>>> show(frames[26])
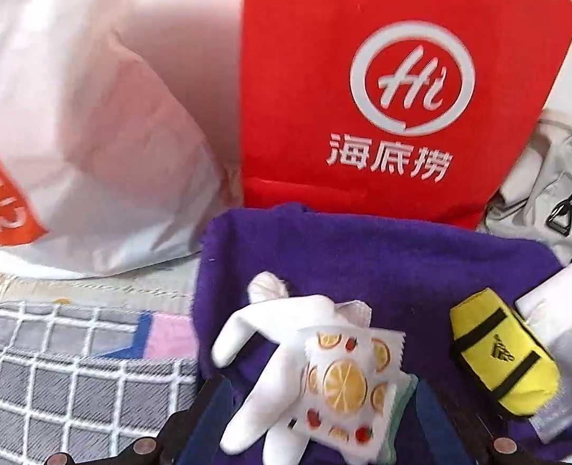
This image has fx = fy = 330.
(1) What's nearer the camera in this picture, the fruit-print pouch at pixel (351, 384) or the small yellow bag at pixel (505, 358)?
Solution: fruit-print pouch
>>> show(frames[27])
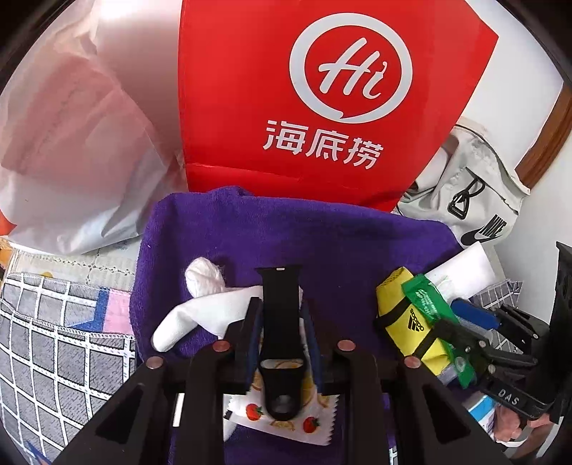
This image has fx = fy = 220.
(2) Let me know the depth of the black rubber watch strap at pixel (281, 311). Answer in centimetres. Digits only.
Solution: 12.1
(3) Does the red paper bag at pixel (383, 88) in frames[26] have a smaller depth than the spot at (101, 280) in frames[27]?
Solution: No.
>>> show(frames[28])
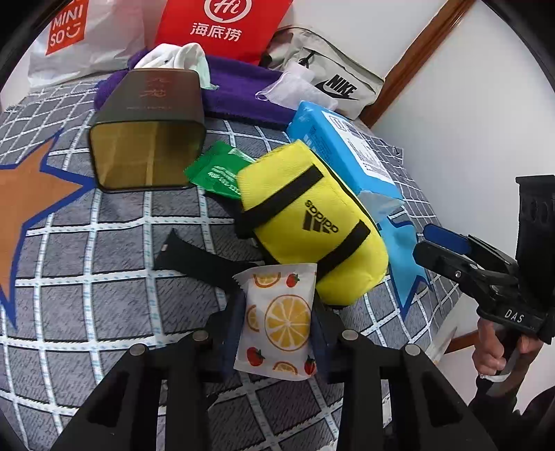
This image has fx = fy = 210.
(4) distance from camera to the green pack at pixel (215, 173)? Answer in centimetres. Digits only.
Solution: 13.3
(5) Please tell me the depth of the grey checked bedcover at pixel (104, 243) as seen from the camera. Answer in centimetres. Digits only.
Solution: 10.5
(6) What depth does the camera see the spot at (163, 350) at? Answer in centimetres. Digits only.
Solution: 6.6
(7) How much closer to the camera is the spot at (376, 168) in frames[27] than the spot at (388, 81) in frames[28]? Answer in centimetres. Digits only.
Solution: 34.6
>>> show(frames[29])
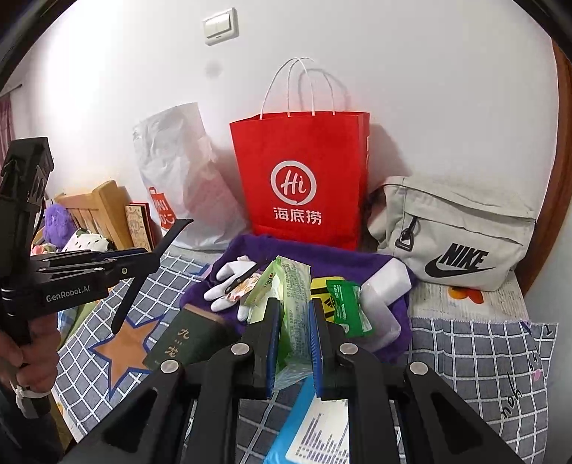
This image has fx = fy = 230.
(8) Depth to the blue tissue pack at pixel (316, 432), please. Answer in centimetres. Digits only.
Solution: 15.7
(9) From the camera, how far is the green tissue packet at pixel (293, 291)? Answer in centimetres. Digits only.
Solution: 12.1
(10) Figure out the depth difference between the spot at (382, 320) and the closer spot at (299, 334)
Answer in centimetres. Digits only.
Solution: 16.7
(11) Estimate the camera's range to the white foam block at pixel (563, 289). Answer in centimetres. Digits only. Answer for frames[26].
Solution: 20.5
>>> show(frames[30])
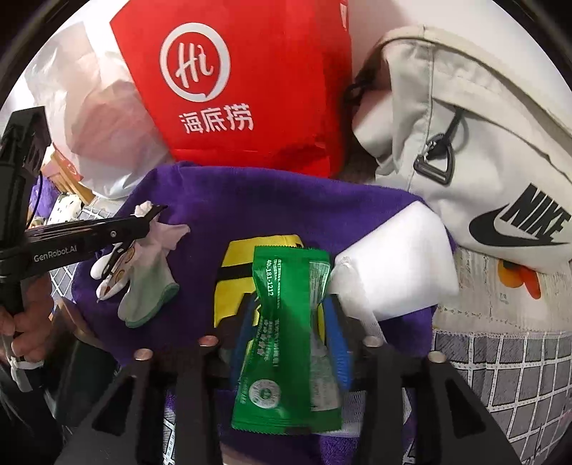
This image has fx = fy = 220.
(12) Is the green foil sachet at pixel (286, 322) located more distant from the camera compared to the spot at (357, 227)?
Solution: No.
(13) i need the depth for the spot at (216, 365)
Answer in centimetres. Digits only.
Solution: 6.9
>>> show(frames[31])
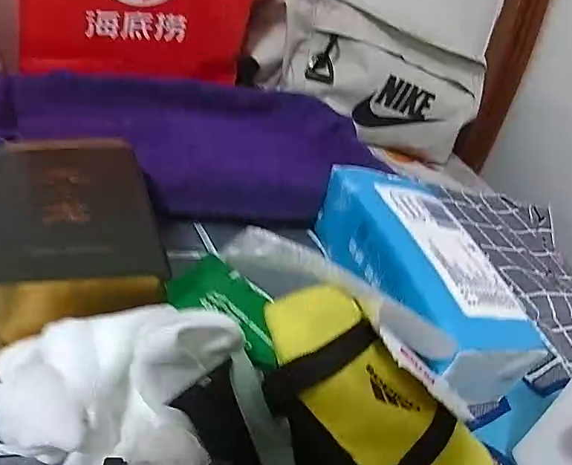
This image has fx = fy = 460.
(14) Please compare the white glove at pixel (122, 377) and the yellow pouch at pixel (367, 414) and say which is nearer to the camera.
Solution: white glove
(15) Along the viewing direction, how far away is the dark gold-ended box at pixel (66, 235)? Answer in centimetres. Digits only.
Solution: 16.0
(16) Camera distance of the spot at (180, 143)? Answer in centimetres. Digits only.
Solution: 39.3
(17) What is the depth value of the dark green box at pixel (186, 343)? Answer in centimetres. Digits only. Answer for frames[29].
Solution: 25.4
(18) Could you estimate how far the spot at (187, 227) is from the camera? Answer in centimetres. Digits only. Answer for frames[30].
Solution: 21.3
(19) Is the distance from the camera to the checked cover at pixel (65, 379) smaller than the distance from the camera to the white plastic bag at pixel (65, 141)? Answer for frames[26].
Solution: No.
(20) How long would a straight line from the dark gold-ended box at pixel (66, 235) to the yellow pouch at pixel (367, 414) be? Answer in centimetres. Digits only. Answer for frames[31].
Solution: 12.7
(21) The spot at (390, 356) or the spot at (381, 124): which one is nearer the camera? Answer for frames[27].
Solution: spot at (381, 124)
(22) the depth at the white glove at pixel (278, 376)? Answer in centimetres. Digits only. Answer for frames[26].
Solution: 17.0
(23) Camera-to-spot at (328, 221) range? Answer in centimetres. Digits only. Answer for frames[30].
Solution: 19.5
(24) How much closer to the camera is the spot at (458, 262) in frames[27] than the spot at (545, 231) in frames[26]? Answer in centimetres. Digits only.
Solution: 8.0
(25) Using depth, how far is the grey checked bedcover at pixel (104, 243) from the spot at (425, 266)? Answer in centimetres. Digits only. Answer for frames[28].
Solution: 22.1
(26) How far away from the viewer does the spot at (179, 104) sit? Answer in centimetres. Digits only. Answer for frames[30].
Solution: 17.6
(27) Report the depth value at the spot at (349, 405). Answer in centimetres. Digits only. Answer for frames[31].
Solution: 14.0
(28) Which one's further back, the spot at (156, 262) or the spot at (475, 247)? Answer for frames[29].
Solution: spot at (475, 247)
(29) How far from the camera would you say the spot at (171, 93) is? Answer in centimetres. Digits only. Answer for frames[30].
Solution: 16.5
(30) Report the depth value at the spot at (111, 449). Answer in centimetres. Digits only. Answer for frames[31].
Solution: 10.6
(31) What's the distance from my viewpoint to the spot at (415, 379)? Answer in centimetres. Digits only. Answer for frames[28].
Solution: 4.8
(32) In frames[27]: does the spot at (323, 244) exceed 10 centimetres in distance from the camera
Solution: Yes.
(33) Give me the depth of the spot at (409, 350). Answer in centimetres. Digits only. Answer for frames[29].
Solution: 26.4
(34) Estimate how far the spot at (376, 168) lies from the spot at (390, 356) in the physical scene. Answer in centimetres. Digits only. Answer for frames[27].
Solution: 16.9
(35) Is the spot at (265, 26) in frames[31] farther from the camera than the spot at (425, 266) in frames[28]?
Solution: Yes.
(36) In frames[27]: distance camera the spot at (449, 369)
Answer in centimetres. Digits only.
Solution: 15.7
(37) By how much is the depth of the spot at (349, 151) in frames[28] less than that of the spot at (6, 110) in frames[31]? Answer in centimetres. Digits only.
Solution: 13.2
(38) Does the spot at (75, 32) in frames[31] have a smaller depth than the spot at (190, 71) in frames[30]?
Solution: No.
